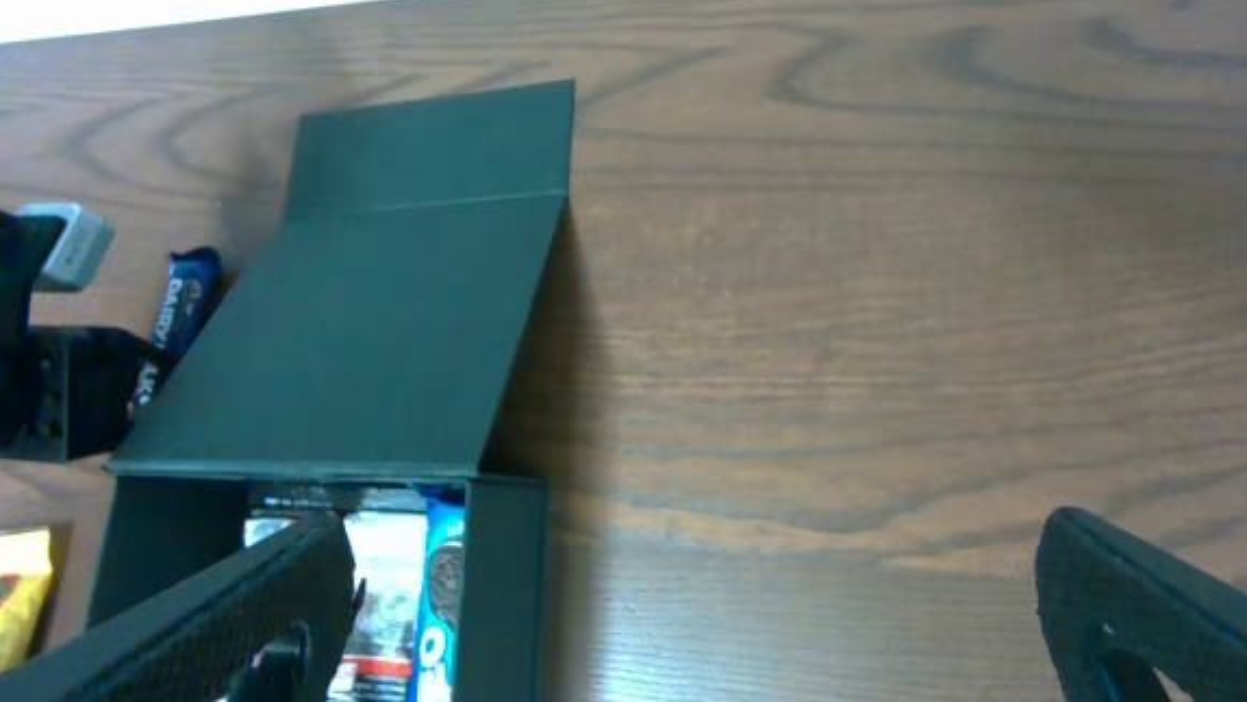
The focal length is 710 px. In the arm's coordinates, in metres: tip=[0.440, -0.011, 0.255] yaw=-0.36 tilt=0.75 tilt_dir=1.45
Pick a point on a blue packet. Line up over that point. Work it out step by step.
Blue packet: at (437, 618)
Where the gripper would land: (806, 537)
Offset right in the image: about -0.168 m
Offset up in the image: about -0.037 m
Image right, in the arm's axes = (cos(yaw), sin(yaw)) = (cos(-0.36), sin(-0.36)) = (0.936, -0.352)
Image up, in the arm's axes = (-sin(yaw), cos(yaw)) = (0.352, 0.936)
Move = offset right * image right + offset up * image up = -0.168 * (0.936, -0.352) + (-0.037) * (0.352, 0.936) = (-0.170, 0.025) m
New position = tip + move = (0.440, -0.011) + (-0.170, 0.025) = (0.270, 0.014) m
Length of the move = sqrt((-0.170)^2 + 0.025^2) = 0.172 m
Lined up before the move (within 0.02 m)? 0.172 >= 0.02, so no
